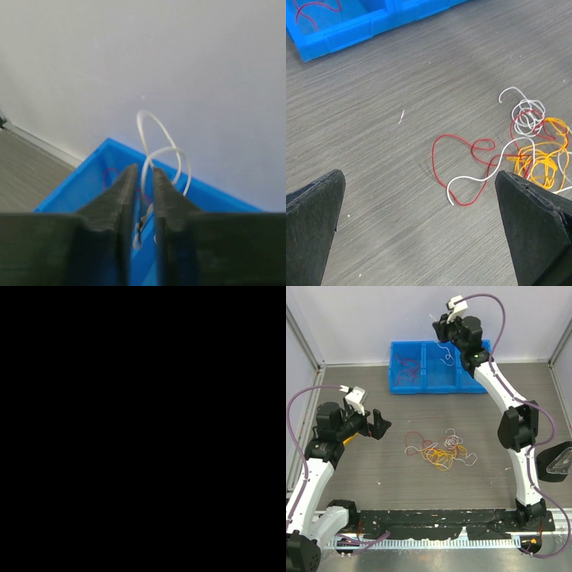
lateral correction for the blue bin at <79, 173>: left
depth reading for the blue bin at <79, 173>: 416 millimeters
